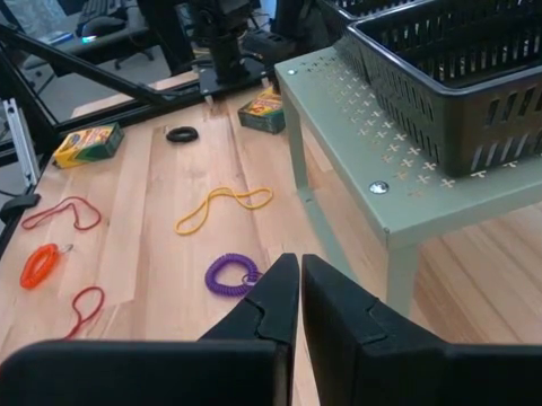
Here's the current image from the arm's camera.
The range offset of the spot at (x=139, y=98) beyond the spot at (x=262, y=314) is 59 centimeters.
The camera is separated from the spot at (x=61, y=194) by 55 centimeters.
Looking through the camera, the spot at (x=98, y=108) is about 74 centimeters away.
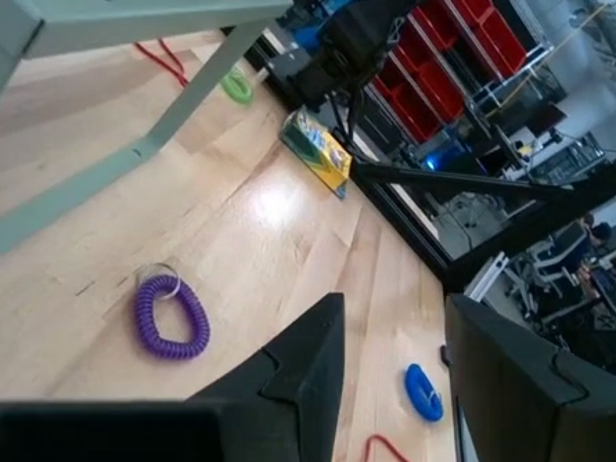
The range offset of the spot at (x=435, y=291) beyond the spot at (x=523, y=349) is 58 centimeters.
The camera is separated from the spot at (x=227, y=314) by 31 centimeters.
Looking through the camera, the spot at (x=361, y=343) is about 42 centimeters away.
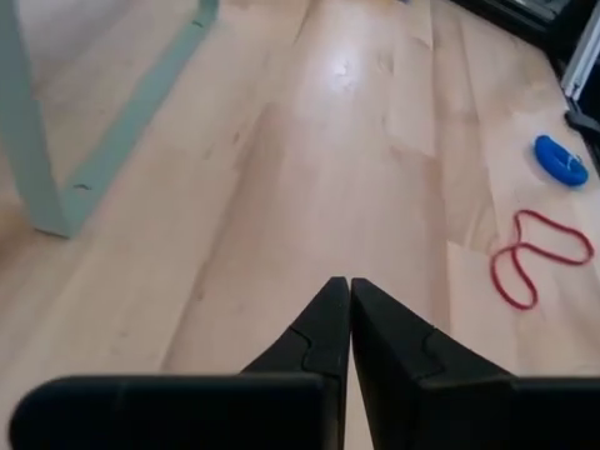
The range offset of the spot at (x=513, y=340) beyond the spot at (x=359, y=350) is 14 centimeters.
The camera is separated from the spot at (x=298, y=231) by 22 centimeters.
Looking through the camera, the spot at (x=255, y=248) is about 21 centimeters away.
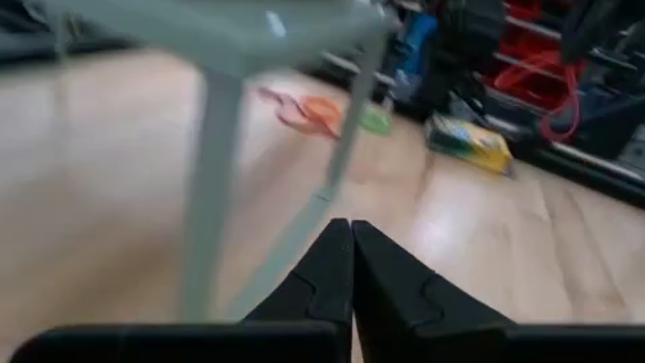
The range offset of the spot at (x=640, y=229) beyond the spot at (x=80, y=294) is 30 centimeters.
The camera is separated from the spot at (x=94, y=292) by 21 centimeters.
Looking through the camera, the spot at (x=96, y=8) is about 12 centimeters away.
